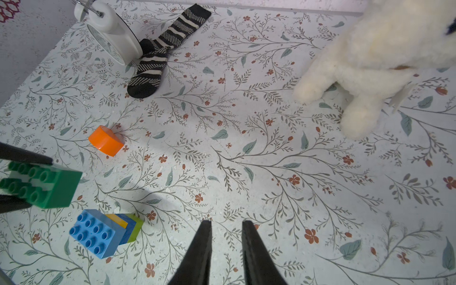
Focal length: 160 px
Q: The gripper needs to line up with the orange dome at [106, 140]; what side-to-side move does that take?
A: Estimate: 24.4cm to the left.
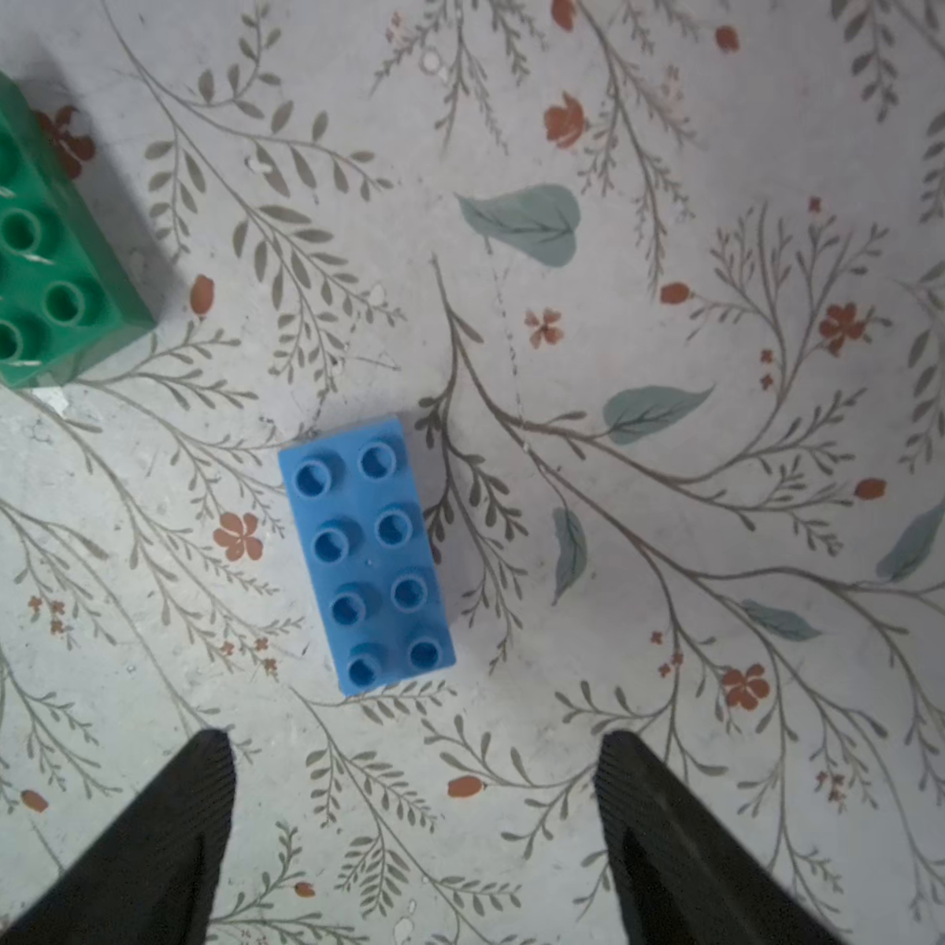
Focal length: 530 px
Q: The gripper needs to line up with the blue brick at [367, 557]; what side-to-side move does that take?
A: Estimate: 1.3cm to the left.
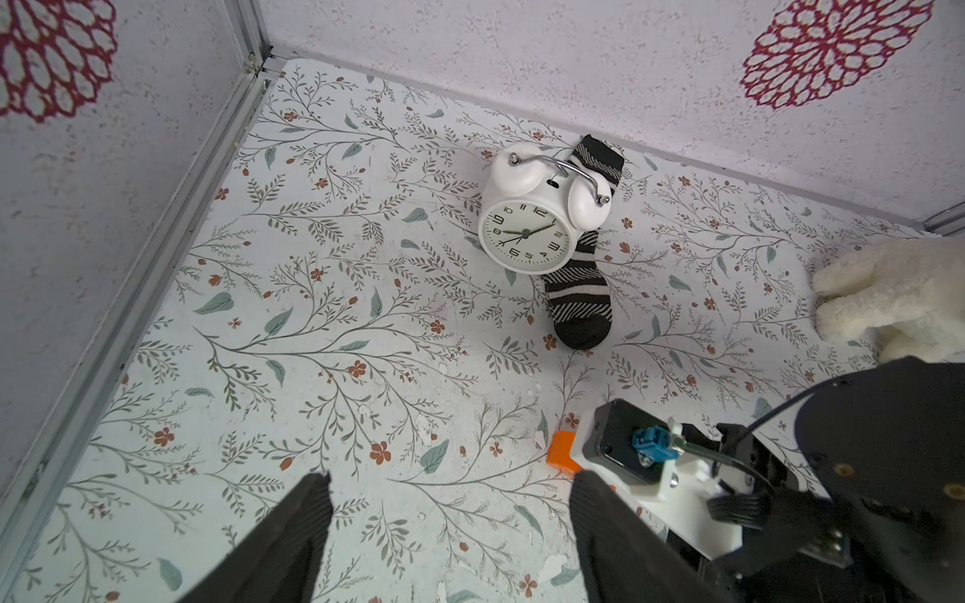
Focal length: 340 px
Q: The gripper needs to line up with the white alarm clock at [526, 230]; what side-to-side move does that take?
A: Estimate: 6.9cm to the right.
